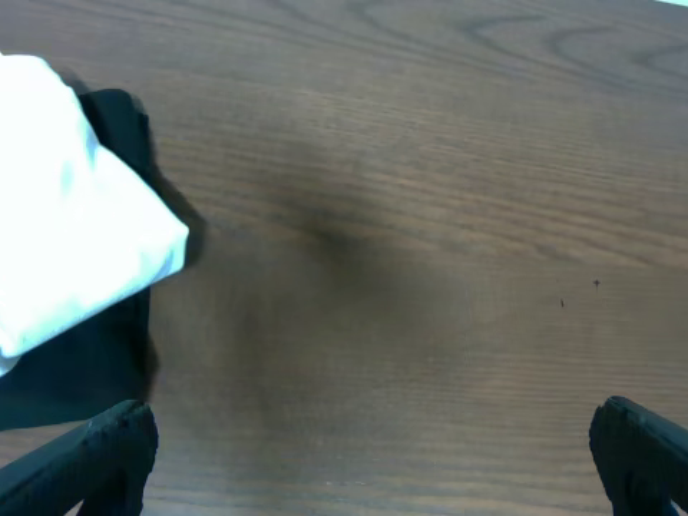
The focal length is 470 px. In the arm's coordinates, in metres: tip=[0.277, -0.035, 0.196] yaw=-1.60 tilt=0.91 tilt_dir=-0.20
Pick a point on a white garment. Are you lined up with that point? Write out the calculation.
White garment: pixel (13, 215)
Going straight down, the gripper lands at: (302, 458)
Error right in the picture ~ -0.151 m
Error up in the picture ~ 0.103 m
Picture right, in the arm's axes = (cos(yaw), sin(yaw)) = (cos(-1.60), sin(-1.60)) = (-0.029, -1.000)
Picture up, in the arm's axes = (-sin(yaw), cos(yaw)) = (1.000, -0.029)
Move = error right * picture right + error up * picture up = -0.151 * (-0.029, -1.000) + 0.103 * (1.000, -0.029) = (0.107, 0.148) m
Goal = tip + move = (0.277, -0.035) + (0.107, 0.148) = (0.384, 0.113) m
Length of the move = sqrt(0.107**2 + 0.148**2) = 0.183 m
Lined up (within 0.02 m)? 0.183 >= 0.02, so no
